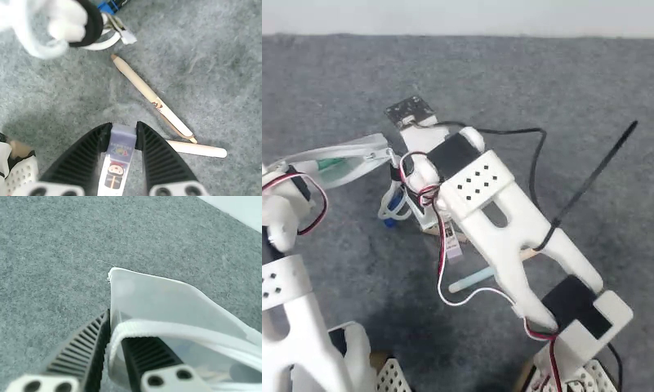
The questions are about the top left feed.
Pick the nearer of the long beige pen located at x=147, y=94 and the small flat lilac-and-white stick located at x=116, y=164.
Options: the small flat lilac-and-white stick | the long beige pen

the small flat lilac-and-white stick

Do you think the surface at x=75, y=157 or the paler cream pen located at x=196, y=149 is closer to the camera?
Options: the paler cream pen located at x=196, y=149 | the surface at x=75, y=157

the surface at x=75, y=157

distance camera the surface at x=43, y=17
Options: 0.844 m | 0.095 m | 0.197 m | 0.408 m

0.197 m

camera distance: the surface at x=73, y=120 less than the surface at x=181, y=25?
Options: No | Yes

No

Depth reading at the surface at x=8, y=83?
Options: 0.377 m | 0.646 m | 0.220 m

0.220 m

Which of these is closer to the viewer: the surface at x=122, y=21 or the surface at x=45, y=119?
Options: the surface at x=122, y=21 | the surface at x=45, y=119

the surface at x=122, y=21

